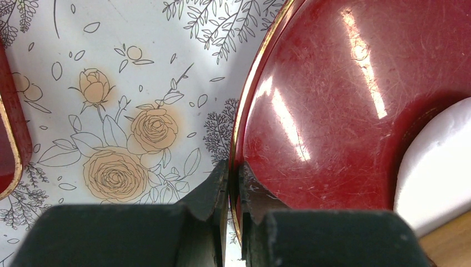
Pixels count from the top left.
Prompt: If the gripper visits the dough and then comes home, is the outward part of the trip rightward as seen from the wrist camera?
Response: yes

Prompt: If only the right half of the picture were blacked out, would the wooden rolling pin be mostly blacked out too?
Response: yes

